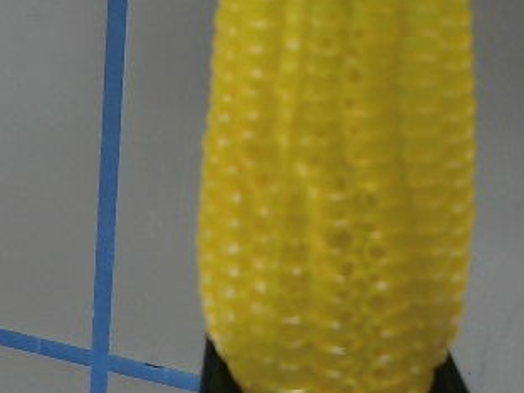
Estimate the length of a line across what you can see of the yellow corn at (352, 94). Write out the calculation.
True span ≈ 4.0 cm
Edges: (212, 94), (472, 94)
Apparent span = 472 - 212 = 260 px
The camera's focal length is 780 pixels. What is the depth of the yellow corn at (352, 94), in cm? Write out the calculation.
Distance = focal length · true span / apparent span = 780 · 4.0 / 260 = 12.0 cm
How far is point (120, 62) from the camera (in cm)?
36.4
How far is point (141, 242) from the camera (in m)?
0.38
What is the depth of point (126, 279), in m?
0.39
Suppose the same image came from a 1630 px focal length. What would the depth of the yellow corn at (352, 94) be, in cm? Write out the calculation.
Distance = focal length · true span / apparent span = 1630 · 4.0 / 260 = 25.1 cm
